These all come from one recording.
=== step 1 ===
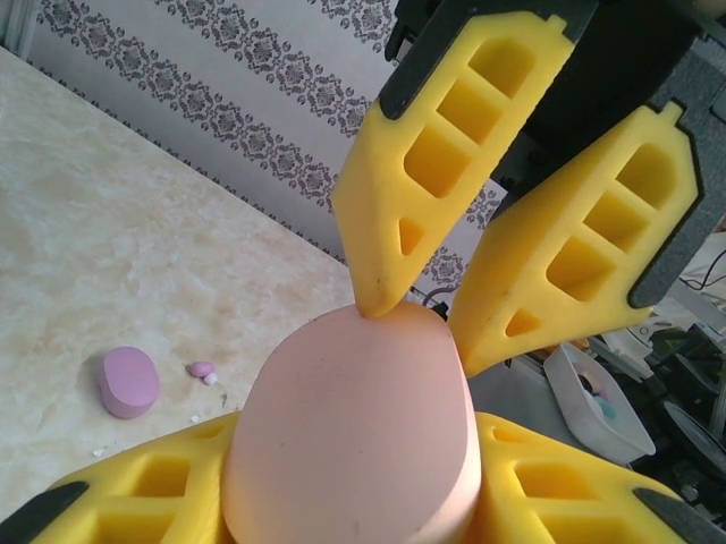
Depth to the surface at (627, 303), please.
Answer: 8.6 cm
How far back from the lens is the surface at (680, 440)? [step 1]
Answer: 152.8 cm
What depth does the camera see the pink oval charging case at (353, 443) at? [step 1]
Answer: 6.6 cm
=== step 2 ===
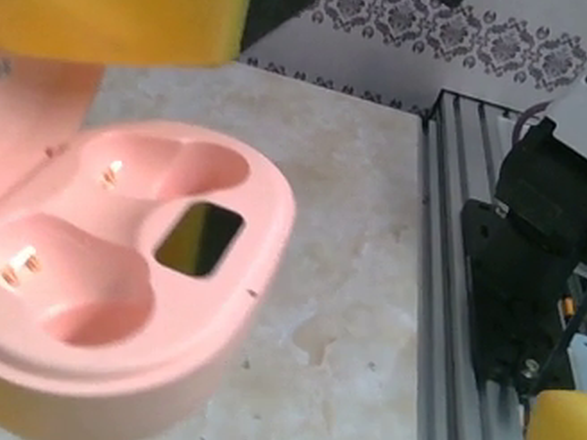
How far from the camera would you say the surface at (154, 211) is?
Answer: 9.8 cm
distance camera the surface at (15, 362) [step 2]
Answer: 7.5 cm
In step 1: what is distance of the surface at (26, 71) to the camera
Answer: 65.5 cm
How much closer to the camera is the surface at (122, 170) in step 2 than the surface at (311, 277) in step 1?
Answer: 57.6 cm
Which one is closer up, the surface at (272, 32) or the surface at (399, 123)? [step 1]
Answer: the surface at (399, 123)
